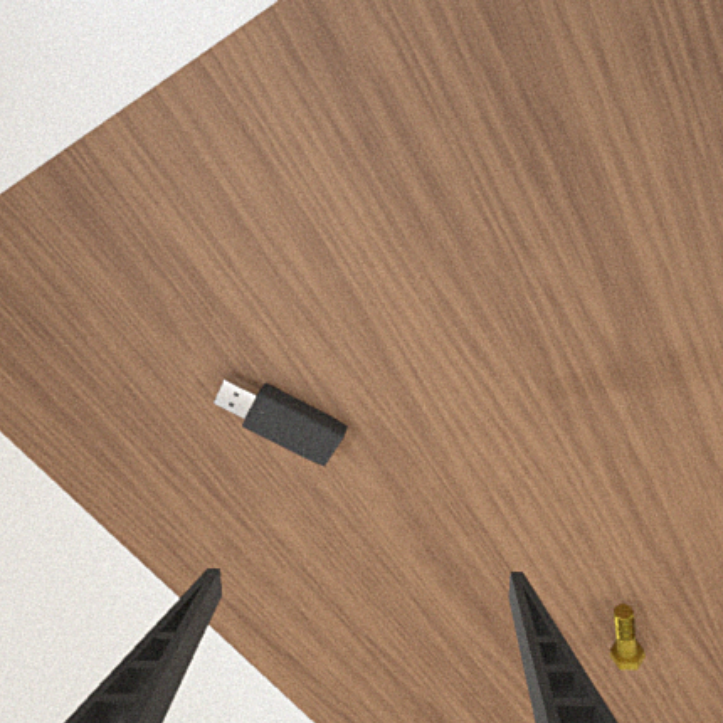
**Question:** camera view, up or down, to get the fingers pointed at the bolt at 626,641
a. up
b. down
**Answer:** b. down

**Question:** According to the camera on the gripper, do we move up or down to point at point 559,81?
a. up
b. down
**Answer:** a. up

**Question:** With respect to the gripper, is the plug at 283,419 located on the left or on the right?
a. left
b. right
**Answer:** a. left

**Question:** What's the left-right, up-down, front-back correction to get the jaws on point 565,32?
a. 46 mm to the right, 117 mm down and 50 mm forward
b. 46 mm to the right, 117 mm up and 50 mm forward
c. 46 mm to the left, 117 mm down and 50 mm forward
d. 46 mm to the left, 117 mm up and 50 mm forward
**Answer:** b. 46 mm to the right, 117 mm up and 50 mm forward

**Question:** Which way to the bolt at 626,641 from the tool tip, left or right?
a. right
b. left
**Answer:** a. right

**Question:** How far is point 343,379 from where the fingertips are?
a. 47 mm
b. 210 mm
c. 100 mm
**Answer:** c. 100 mm

